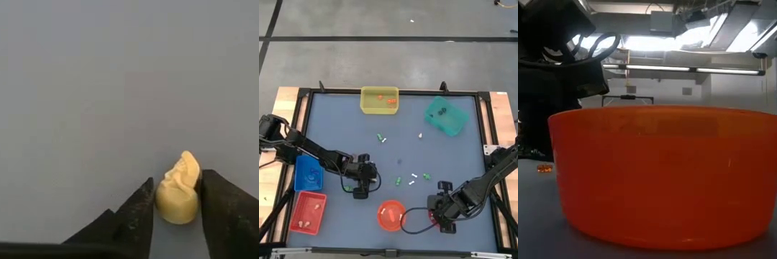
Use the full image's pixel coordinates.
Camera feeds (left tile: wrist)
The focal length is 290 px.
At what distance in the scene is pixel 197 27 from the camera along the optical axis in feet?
0.415

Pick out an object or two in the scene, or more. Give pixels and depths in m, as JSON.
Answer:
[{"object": "beige trinket", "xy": [178, 194], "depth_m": 0.096}]

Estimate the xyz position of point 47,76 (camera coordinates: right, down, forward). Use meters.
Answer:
(-0.034, -0.022, 0.122)

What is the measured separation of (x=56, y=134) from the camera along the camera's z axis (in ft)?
0.380

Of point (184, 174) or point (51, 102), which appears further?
point (51, 102)

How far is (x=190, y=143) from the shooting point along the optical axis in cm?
11.3

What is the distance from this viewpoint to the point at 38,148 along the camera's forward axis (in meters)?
0.114

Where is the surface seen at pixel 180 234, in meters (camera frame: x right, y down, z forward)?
(0.019, 0.038, 0.105)

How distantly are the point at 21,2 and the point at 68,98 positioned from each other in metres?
0.051

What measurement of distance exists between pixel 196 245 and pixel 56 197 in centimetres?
5.4

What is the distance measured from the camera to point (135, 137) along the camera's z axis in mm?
115

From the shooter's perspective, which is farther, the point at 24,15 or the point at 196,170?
the point at 24,15

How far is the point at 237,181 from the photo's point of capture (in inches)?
4.29

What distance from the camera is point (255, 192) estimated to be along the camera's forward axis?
108 mm

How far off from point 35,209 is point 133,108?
53 millimetres

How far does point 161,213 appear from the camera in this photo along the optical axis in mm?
101

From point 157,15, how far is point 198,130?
0.179ft
